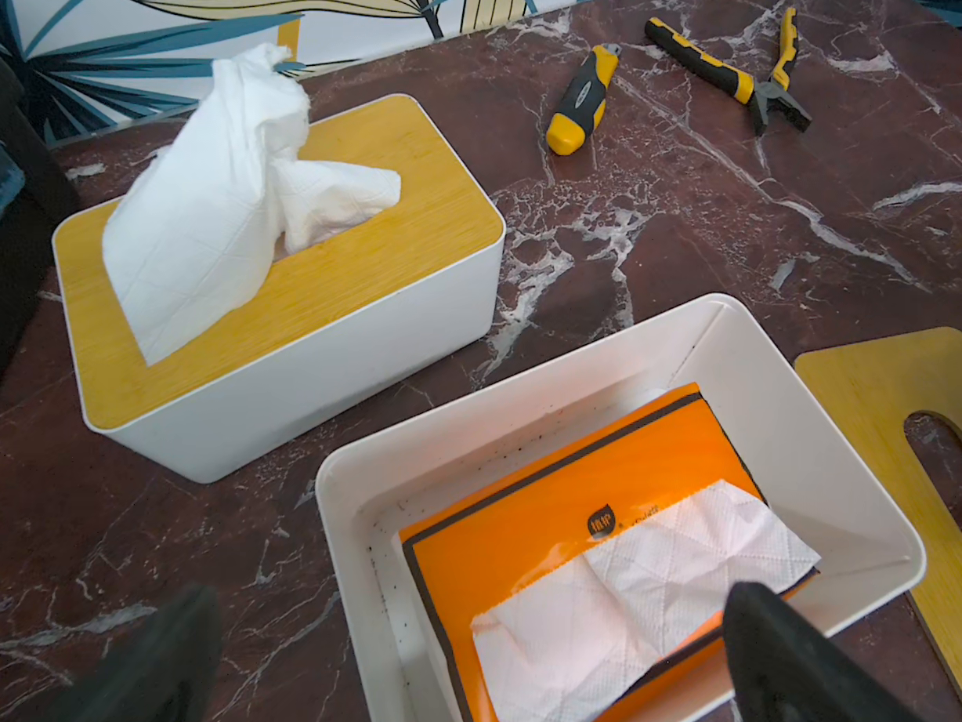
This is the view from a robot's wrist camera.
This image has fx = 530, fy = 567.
Q1. ok so the tissue paper at (x=584, y=630) and the white tissue box at (x=364, y=306), which one is further away from the camera in this shot
A1. The white tissue box

Q2. What's the span of the tissue paper at (x=584, y=630) along its longest direction, in cm?
A2. 13.0 centimetres

Q3. Quick one: depth of the orange pack, in cm?
A3. 21.6 centimetres

